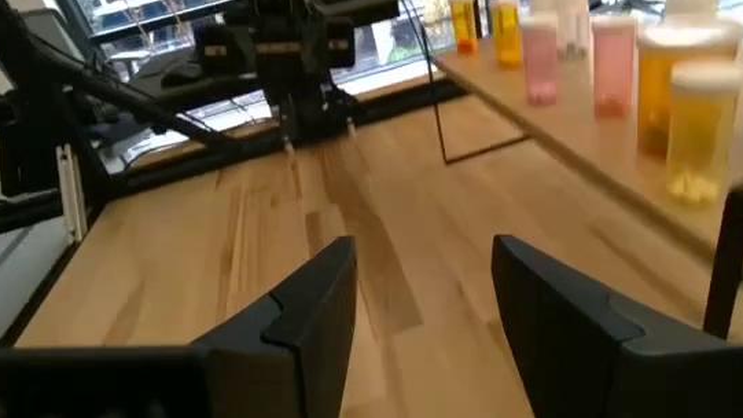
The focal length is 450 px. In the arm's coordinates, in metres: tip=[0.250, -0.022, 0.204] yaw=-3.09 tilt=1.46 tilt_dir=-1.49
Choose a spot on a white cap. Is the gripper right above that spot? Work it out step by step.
White cap: at (699, 77)
Going straight down, the gripper lands: below the picture
Error right in the picture ≈ 0.119 m
Error up in the picture ≈ 0.092 m
Picture right, in the arm's axes = (cos(yaw), sin(yaw)) = (cos(-3.09), sin(-3.09)) = (-0.999, -0.052)
Picture up, in the arm's axes = (-sin(yaw), cos(yaw)) = (0.052, -0.999)
Move = error right · picture right + error up · picture up = 0.119 · (-0.999, -0.052) + 0.092 · (0.052, -0.999) = (-0.114, -0.098) m
New position = tip + move = (0.250, -0.022) + (-0.114, -0.098) = (0.136, -0.120) m
Distance to move = √((-0.114)² + (-0.098)²) = 0.150 m
Lined up (within 0.02 m)? 0.150 ≥ 0.02, so no
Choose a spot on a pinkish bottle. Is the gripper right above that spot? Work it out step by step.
Pinkish bottle: at (540, 24)
Going straight down, the gripper lands: below the picture
Error right in the picture ≈ 0.098 m
Error up in the picture ≈ 0.240 m
Picture right, in the arm's axes = (cos(yaw), sin(yaw)) = (cos(-3.09), sin(-3.09)) = (-0.999, -0.052)
Picture up, in the arm's axes = (-sin(yaw), cos(yaw)) = (0.052, -0.999)
Move = error right · picture right + error up · picture up = 0.098 · (-0.999, -0.052) + 0.240 · (0.052, -0.999) = (-0.085, -0.245) m
New position = tip + move = (0.250, -0.022) + (-0.085, -0.245) = (0.165, -0.267) m
Distance to move = √((-0.085)² + (-0.245)²) = 0.259 m
Lined up (within 0.02 m)? 0.259 ≥ 0.02, so no
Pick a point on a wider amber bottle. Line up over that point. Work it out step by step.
Wider amber bottle: at (677, 40)
Going straight down, the gripper lands: below the picture
Error right in the picture ≈ 0.128 m
Error up in the picture ≈ 0.125 m
Picture right, in the arm's axes = (cos(yaw), sin(yaw)) = (cos(-3.09), sin(-3.09)) = (-0.999, -0.052)
Picture up, in the arm's axes = (-sin(yaw), cos(yaw)) = (0.052, -0.999)
Move = error right · picture right + error up · picture up = 0.128 · (-0.999, -0.052) + 0.125 · (0.052, -0.999) = (-0.121, -0.132) m
New position = tip + move = (0.250, -0.022) + (-0.121, -0.132) = (0.129, -0.154) m
Distance to move = √((-0.121)² + (-0.132)²) = 0.179 m
Lined up already (within 0.02 m)? 0.179 ≥ 0.02, so no
